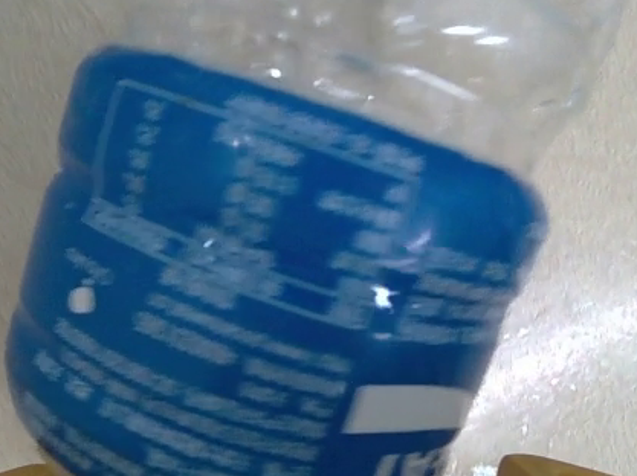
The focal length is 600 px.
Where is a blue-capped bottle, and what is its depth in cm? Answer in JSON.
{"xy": [294, 225], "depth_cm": 5.9}
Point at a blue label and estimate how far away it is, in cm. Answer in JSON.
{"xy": [272, 279], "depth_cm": 6.0}
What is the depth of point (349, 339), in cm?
6.2
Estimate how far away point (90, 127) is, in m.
0.065
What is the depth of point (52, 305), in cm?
6.5
